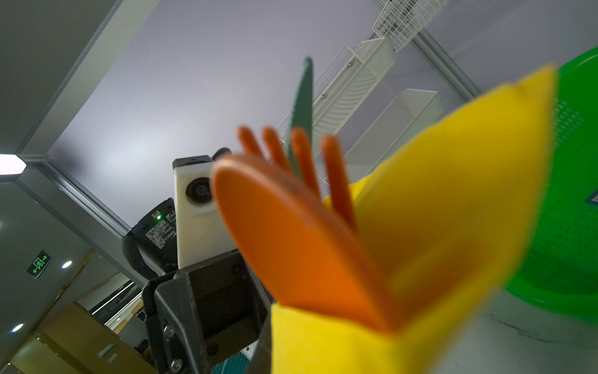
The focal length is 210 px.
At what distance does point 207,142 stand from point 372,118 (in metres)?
0.513

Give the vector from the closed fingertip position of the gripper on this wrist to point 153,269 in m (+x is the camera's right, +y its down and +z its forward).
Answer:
(-0.158, 0.042, 0.140)

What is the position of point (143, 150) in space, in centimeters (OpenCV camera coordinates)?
(-47.4, -9.0, 65.5)

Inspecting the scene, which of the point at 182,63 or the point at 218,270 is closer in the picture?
the point at 218,270

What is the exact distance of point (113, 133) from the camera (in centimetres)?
64.9

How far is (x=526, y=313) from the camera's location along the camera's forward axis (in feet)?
0.859

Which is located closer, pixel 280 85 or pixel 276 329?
pixel 276 329

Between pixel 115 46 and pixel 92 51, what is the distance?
91 mm

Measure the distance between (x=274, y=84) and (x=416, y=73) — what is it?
431 millimetres

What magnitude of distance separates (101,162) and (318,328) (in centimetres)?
86.2

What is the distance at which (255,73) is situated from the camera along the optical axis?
2.073 ft

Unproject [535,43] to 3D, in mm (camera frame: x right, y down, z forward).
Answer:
(503, -271, 439)

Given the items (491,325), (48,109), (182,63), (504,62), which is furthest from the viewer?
(48,109)

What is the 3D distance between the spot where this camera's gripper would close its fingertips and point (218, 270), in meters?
0.092

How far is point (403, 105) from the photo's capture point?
613 millimetres

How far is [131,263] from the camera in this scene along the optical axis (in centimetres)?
21.6

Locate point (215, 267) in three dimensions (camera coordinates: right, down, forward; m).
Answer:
(-0.062, 0.062, 0.162)

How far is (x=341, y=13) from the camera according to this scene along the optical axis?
614 mm

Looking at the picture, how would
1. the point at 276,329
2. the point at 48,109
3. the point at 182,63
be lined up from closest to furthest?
the point at 276,329 → the point at 182,63 → the point at 48,109

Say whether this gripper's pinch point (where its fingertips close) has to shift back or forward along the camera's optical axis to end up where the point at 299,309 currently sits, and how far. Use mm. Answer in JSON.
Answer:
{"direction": "back", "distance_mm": 21}

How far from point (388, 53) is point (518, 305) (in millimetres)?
490

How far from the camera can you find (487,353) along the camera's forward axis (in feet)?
0.875

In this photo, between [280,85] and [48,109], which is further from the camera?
[48,109]

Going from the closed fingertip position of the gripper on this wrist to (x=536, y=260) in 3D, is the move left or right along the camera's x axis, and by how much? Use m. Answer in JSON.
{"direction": "right", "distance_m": 0.332}

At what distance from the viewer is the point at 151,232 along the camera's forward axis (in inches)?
8.21

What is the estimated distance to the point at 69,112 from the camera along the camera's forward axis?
81.9 centimetres

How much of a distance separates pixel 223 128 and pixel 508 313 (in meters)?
0.701
